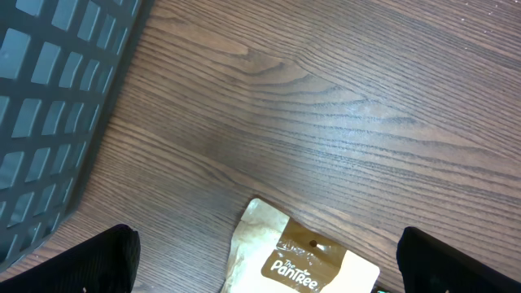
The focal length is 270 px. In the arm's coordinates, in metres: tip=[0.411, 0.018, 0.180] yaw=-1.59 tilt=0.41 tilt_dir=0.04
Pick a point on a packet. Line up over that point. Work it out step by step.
Packet: pixel (285, 260)
Where the gripper would land: (266, 171)
Error right in the image ≈ 0.020 m
Error up in the image ≈ -0.088 m
Image right, in the arm's axes = (cos(yaw), sin(yaw)) = (cos(-1.59), sin(-1.59)) = (-0.019, -1.000)
Image up, in the arm's axes = (-sin(yaw), cos(yaw)) = (1.000, -0.019)
Move = error right × image right + error up × image up = 0.020 × (-0.019, -1.000) + (-0.088) × (1.000, -0.019) = (-0.088, -0.018) m
Goal = tip + move = (0.411, 0.018) + (-0.088, -0.018) = (0.323, 0.000) m
Distance to move = √((-0.088)² + (-0.018)²) = 0.090 m
Lined up before moving (within 0.02 m)? 0.090 ≥ 0.02, so no
